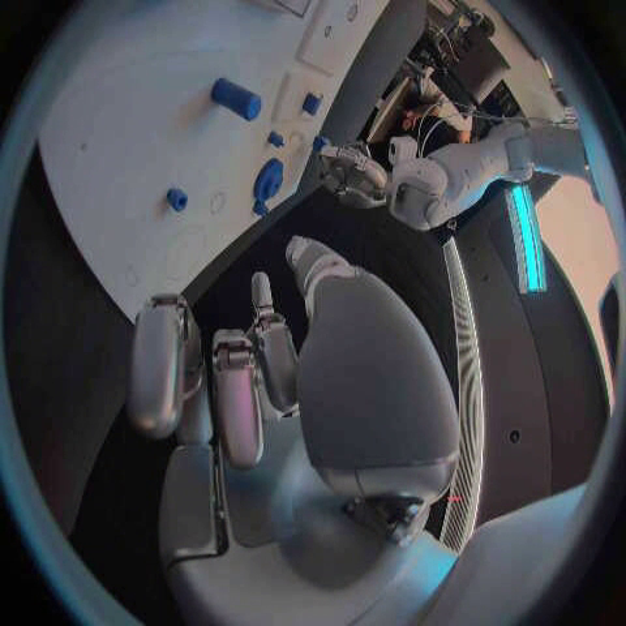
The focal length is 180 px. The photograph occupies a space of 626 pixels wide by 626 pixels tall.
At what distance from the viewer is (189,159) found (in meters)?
0.105

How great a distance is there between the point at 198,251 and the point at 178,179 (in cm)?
10.1

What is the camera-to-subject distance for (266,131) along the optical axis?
16.5 cm

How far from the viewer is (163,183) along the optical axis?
94 millimetres

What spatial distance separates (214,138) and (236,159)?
1.88 inches

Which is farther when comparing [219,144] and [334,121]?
[334,121]

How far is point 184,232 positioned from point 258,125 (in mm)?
124

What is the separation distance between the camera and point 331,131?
319mm

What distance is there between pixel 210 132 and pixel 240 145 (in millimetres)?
50

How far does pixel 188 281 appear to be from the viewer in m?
0.210

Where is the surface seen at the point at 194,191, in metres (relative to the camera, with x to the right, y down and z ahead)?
(-0.108, -0.094, 0.133)

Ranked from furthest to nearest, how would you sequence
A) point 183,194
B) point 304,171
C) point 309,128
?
point 304,171, point 309,128, point 183,194

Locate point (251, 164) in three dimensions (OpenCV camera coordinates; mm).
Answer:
(-72, -150, 187)

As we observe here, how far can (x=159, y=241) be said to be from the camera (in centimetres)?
12.5

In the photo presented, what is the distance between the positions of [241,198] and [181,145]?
0.134 metres

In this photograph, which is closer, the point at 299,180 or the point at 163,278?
the point at 163,278

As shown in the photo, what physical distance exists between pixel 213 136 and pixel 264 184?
0.122 meters

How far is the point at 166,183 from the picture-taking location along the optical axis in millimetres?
97

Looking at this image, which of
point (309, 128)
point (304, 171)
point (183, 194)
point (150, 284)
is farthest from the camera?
point (304, 171)

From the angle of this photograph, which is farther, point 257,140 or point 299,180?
point 299,180

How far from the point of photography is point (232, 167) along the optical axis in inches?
6.37

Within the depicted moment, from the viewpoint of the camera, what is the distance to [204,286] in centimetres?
27.9

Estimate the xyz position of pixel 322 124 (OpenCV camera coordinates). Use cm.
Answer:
(2.9, -29.0, 26.4)
